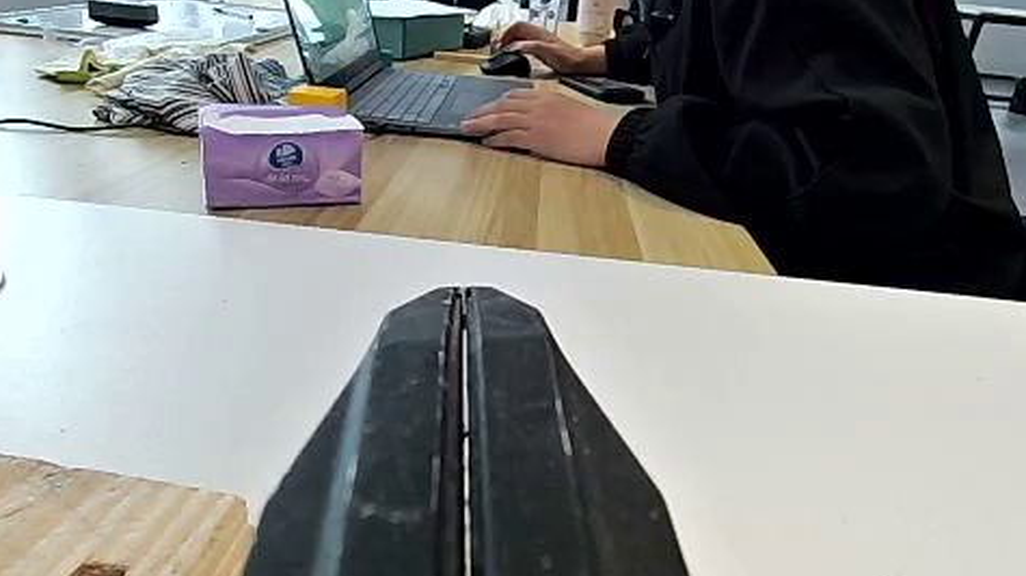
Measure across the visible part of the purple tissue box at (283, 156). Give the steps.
Physical span ≈ 12.2 cm
Endpoints: (201, 156), (361, 156)
Span in the image = 361 - 201 = 160 px
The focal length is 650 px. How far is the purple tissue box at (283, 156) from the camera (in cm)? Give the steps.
Depth = focal length × physical span / span in the image = 650 × 12.2 / 160 = 49.6 cm
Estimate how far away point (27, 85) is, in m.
0.825
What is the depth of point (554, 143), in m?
0.712
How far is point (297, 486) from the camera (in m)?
0.065
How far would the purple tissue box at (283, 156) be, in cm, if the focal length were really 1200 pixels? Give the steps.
Depth = focal length × physical span / span in the image = 1200 × 12.2 / 160 = 91.5 cm
